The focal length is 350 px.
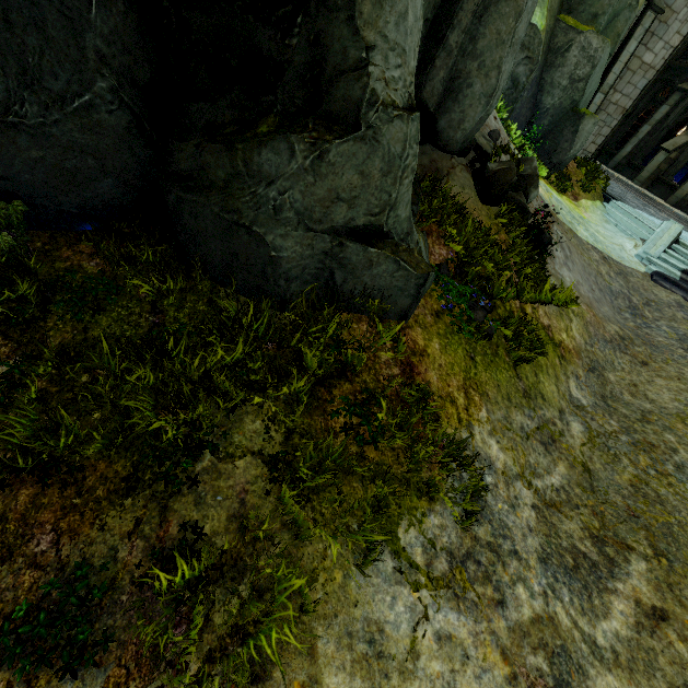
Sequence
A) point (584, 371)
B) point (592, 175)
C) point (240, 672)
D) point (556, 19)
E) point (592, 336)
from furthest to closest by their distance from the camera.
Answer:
1. point (592, 175)
2. point (556, 19)
3. point (592, 336)
4. point (584, 371)
5. point (240, 672)

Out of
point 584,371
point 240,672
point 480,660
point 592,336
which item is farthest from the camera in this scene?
point 592,336

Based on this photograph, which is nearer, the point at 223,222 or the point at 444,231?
the point at 223,222

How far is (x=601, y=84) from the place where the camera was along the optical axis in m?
15.8

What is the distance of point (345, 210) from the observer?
353cm

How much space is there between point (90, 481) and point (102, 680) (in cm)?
120

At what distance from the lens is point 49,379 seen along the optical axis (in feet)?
9.74

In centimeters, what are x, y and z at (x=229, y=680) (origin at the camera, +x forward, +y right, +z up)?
(213, -70, -206)

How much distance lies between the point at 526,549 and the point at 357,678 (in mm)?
2217

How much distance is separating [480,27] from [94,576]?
26.4 ft

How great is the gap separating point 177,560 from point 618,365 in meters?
8.79

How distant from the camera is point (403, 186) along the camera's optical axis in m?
3.64

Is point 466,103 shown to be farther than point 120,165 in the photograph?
Yes

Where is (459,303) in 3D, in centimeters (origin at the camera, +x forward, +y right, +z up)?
(503, 166, 58)

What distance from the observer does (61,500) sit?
249cm

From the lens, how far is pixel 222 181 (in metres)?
3.44

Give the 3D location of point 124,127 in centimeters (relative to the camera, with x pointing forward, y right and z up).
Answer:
(336, -211, 208)

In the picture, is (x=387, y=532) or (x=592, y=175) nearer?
(x=387, y=532)

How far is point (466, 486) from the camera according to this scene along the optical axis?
3.76 metres

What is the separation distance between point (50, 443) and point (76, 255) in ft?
7.62

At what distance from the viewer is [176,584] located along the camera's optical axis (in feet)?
7.03

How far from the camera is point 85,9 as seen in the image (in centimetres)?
284

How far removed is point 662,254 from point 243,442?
15.6m
